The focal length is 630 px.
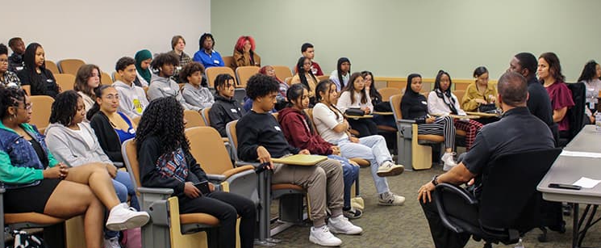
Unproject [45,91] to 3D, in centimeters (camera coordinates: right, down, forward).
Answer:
(-245, -31, 609)

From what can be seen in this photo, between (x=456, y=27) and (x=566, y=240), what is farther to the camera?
(x=456, y=27)

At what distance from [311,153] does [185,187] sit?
1.57 metres

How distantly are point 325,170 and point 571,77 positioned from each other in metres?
5.72

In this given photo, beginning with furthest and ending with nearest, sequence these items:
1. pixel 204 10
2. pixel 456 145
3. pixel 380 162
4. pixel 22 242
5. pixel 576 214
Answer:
1. pixel 204 10
2. pixel 456 145
3. pixel 380 162
4. pixel 576 214
5. pixel 22 242

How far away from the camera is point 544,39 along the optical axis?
8701 millimetres

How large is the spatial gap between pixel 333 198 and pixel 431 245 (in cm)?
73

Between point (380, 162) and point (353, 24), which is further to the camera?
point (353, 24)

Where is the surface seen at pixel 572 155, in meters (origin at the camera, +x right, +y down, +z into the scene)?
(1.58, 0.18, 3.63)

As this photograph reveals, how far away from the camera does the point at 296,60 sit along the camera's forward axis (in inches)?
413

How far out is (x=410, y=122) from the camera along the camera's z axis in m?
6.82

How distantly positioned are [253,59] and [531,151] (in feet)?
23.7

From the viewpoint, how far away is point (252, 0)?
10.7 metres

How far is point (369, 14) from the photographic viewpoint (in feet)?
32.1

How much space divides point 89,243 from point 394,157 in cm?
469

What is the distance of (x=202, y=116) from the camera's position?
5210 mm

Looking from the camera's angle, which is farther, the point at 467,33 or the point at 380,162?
the point at 467,33

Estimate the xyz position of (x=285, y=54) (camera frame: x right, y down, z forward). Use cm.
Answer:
(-26, -116, 1054)

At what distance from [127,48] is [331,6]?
10.6ft

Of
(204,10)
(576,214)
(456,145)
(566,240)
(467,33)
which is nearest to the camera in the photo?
(576,214)

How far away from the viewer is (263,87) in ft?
14.2

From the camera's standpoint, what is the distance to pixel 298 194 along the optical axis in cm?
436

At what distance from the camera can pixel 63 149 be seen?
385 centimetres
